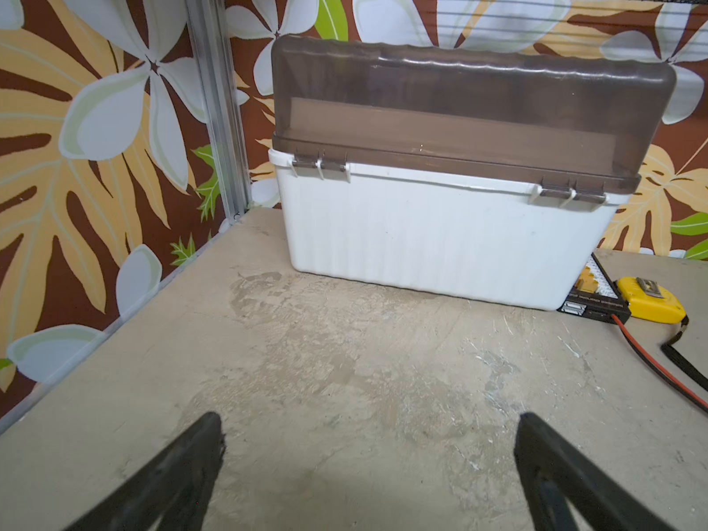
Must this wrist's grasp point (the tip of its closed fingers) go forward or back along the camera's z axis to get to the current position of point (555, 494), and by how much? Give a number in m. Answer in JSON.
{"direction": "back", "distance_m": 0.017}

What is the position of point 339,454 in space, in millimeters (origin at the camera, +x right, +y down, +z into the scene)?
(-9, 120, 206)

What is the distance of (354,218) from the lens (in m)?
0.30

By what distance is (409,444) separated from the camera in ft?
0.69

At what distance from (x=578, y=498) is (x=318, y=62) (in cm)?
28.5

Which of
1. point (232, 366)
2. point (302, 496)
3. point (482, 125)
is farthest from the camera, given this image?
point (232, 366)

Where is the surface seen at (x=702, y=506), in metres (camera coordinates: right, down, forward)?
(0.223, 0.144, 0.181)

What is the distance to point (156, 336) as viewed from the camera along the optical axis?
0.28 meters

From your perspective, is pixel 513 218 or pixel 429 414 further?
pixel 513 218

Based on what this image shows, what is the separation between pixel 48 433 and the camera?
215 millimetres

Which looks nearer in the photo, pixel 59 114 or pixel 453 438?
pixel 453 438

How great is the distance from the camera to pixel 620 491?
62 millimetres

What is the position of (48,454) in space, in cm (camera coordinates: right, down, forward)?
(-19.7, 11.4, 20.5)

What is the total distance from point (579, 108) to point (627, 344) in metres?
0.22

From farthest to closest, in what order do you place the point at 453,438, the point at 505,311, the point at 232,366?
1. the point at 505,311
2. the point at 232,366
3. the point at 453,438

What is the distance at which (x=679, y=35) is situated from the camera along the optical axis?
335mm

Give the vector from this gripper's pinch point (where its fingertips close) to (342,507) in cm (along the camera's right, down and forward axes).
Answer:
(-1.0, 8.6, 8.7)

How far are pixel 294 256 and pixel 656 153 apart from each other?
0.52 m

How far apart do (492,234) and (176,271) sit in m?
0.42

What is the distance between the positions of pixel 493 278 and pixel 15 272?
1.400 feet

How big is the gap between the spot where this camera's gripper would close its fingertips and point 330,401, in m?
0.15

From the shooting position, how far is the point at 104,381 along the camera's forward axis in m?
0.25

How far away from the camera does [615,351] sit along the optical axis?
281mm

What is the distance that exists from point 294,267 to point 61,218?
216 mm

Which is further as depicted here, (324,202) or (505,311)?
(505,311)

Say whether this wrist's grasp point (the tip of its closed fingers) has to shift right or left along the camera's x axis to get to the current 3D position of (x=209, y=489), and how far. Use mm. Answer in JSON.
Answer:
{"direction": "left", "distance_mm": 47}

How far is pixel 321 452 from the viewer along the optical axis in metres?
0.21
